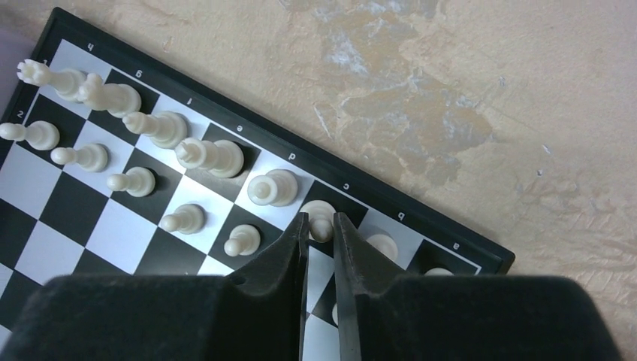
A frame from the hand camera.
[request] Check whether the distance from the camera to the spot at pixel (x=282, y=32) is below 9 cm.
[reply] No
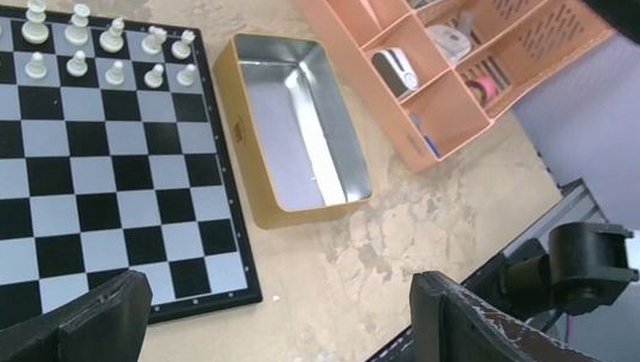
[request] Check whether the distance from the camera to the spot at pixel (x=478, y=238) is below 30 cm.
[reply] No
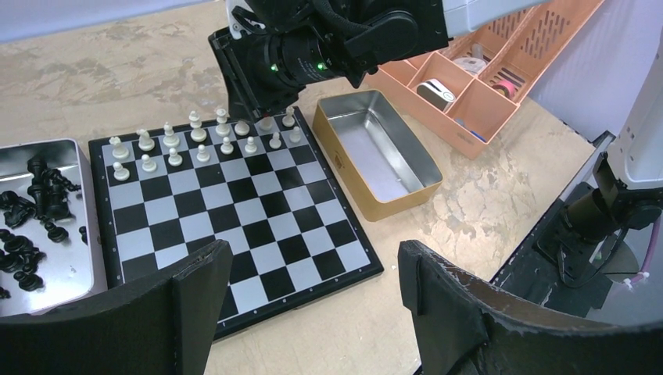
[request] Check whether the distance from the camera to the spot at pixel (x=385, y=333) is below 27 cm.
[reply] No
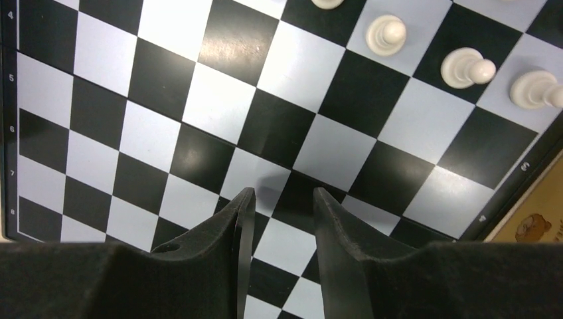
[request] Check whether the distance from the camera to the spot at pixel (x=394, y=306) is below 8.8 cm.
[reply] Yes
